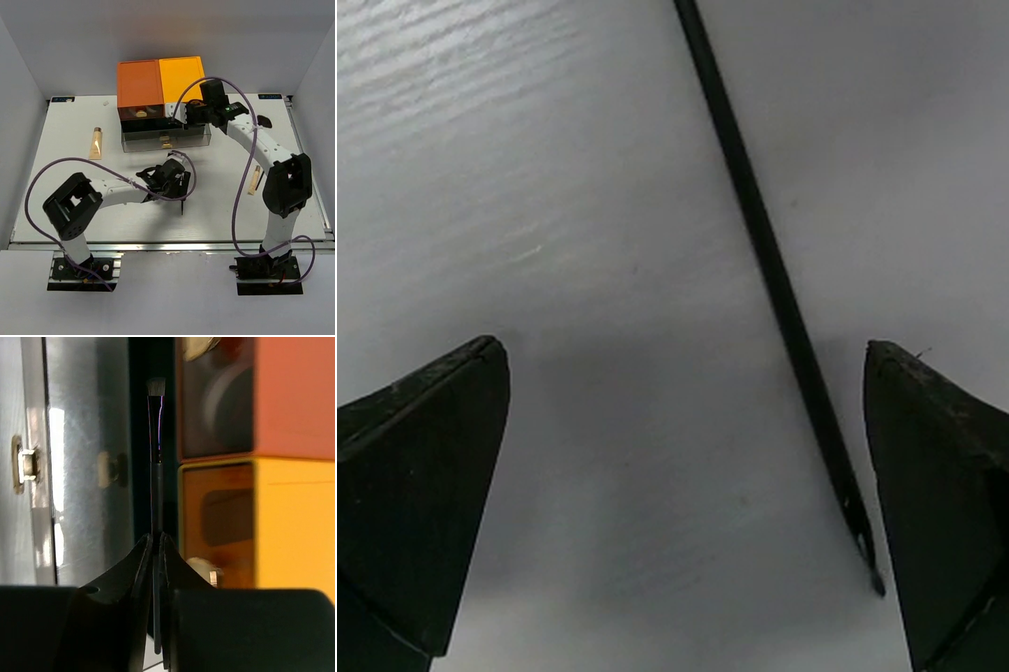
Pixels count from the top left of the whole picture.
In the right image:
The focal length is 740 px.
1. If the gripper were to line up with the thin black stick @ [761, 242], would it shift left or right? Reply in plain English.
From what I can see, right.
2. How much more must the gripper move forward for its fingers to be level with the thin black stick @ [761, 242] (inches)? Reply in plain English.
It's 1.1 inches.
